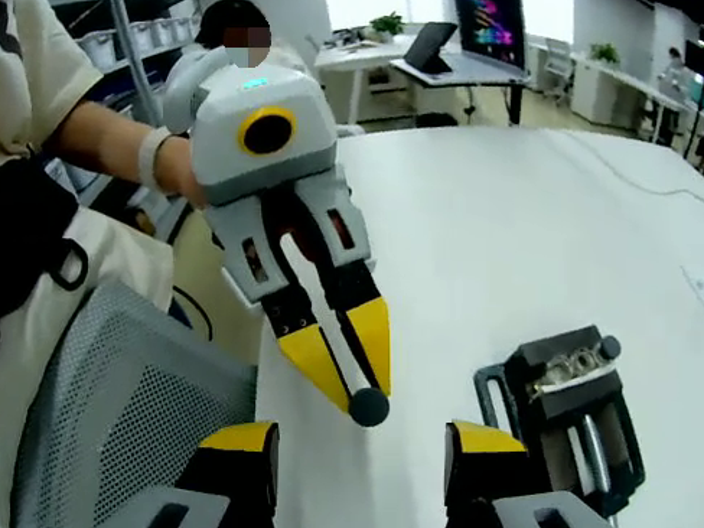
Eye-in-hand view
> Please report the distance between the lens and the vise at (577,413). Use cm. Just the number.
15.2
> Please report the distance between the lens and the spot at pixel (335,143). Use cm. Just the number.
15.5
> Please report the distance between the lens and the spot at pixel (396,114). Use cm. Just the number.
272.6
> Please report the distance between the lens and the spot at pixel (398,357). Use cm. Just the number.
25.1
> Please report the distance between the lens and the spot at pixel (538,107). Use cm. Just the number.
274.8
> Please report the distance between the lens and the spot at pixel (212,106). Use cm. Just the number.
11.0
